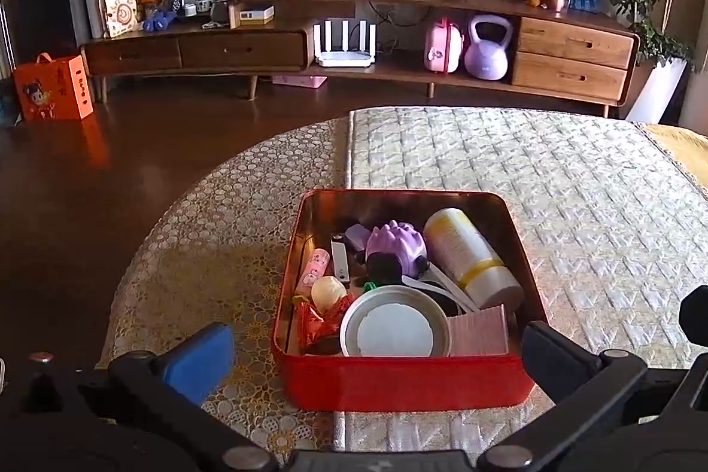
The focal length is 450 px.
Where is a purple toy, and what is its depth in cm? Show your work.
Location: (401, 239)
Edges: (372, 232), (424, 257)
Apparent size = √((424 − 372)² + (257 − 232)²) = 58 px
Real size ≈ 4.7 cm
Depth = focal length × real size ÷ apparent size = 450 × 4.7 ÷ 58 = 36.5 cm
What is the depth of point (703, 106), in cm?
158.7
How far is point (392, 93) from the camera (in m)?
1.969
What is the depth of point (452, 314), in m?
0.331
